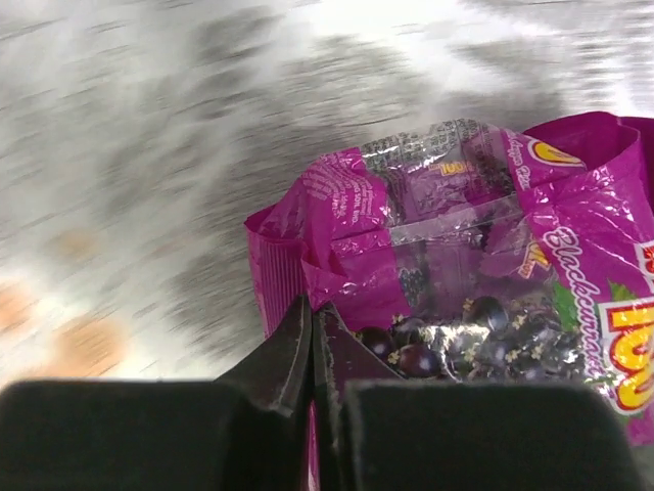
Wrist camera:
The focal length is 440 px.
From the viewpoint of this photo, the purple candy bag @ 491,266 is 5.7 inches away.
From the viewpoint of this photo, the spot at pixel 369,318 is 5.5 inches away.
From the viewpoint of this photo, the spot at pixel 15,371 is 7.9 inches away.
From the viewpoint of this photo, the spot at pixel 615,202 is 5.5 inches away.
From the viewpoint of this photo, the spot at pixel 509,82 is 7.1 inches away.
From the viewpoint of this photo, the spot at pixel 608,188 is 5.5 inches away.
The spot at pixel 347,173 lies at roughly 5.9 inches from the camera.
